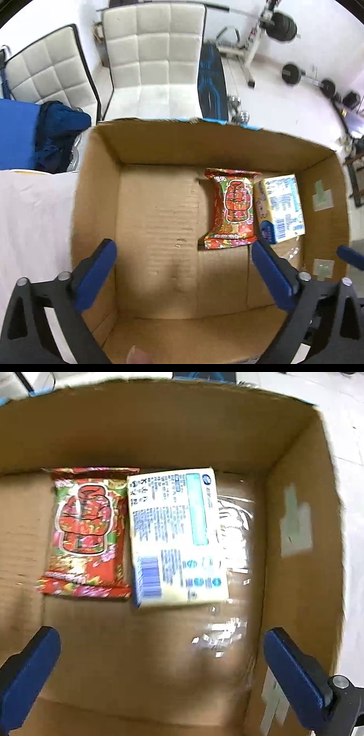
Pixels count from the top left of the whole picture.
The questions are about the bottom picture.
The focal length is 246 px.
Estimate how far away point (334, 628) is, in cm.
8.8
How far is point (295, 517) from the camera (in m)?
0.136
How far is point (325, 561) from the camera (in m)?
0.102
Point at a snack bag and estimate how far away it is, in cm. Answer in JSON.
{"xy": [86, 531], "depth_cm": 19.3}
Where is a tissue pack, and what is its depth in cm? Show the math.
Location: (177, 535)
Opposite edges: (171, 471), (182, 604)
Span in the image = √((182 − 171)² + (604 − 471)²) = 133 px
Actual span ≈ 8.2 cm
Depth = focal length × actual span / span in the image = 246 × 8.2 / 133 = 15.2 cm
